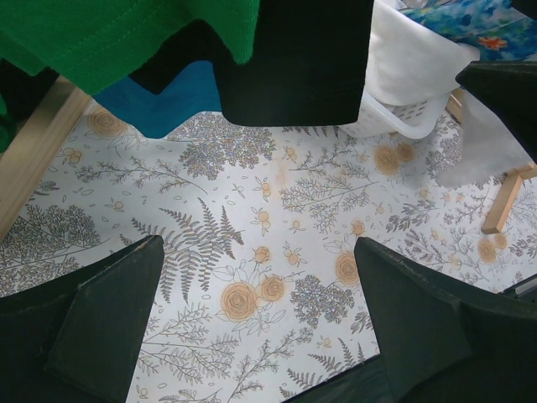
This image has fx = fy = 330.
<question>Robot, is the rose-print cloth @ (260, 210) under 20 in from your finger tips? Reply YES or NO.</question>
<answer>YES</answer>
